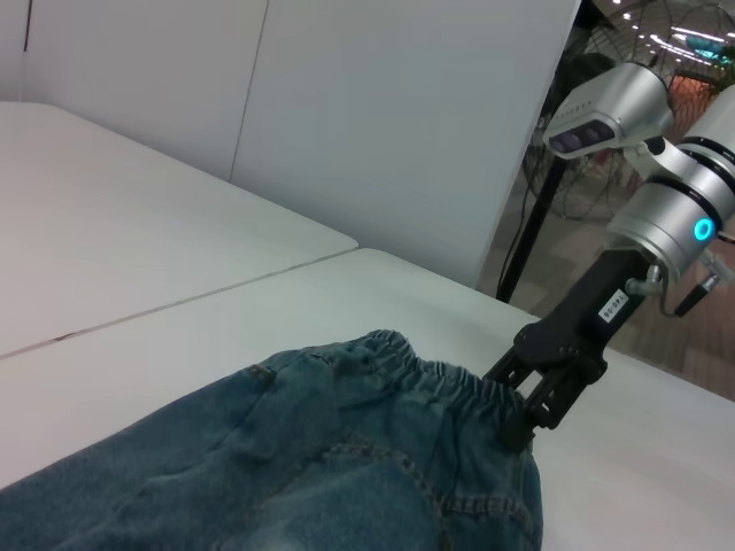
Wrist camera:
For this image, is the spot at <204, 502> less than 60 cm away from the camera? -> Yes
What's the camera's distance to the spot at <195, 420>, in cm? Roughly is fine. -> Roughly 40 cm
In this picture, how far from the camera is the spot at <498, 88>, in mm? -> Roughly 831 mm
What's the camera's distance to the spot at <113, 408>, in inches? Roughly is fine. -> Roughly 17 in
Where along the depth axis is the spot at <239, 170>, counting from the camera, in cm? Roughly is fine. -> Roughly 99 cm
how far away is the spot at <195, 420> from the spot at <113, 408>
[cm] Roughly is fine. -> Roughly 6 cm
